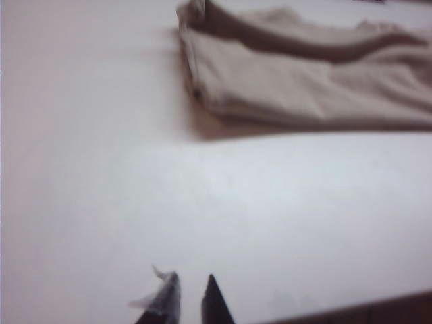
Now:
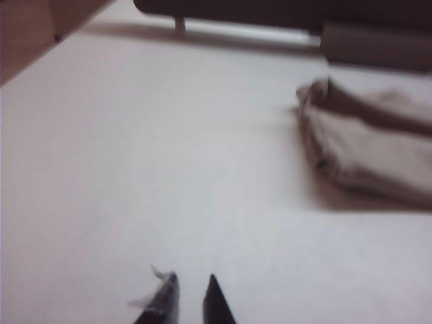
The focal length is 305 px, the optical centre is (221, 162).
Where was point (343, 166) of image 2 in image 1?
[211, 95]
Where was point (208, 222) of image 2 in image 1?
[65, 169]
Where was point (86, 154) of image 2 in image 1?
out of view
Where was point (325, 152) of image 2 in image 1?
[195, 82]
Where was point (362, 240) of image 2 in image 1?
[232, 168]
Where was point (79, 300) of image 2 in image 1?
out of view
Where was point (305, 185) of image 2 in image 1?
[181, 118]
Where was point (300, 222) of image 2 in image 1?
[172, 157]
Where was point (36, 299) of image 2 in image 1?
out of view
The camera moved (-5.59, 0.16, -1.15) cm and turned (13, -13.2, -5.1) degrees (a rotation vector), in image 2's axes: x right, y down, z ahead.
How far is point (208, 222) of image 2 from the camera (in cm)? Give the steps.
Same point in image 1: (65, 169)
Lens distortion: small
Without the rotation = (65, 169) rotated by (-13, 13.2, 5.1) degrees = (140, 226)
Shift in x = 140 − 208 = -68 px
Pixels from centre = 140 − 221 = -81 px
Depth = (focal length × move right − pixels from centre × move ahead) ÷ shift = (305 × (-5.59) − (-81) × (-1.15)) ÷ (-68) = (-1704.95 − 93.15) ÷ (-68) = -1798.1 ÷ (-68) = 26.4 cm
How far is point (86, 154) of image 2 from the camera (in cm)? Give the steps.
Same point in image 1: out of view, so can't triangulate
Depth by eye ≈ 32.6 cm
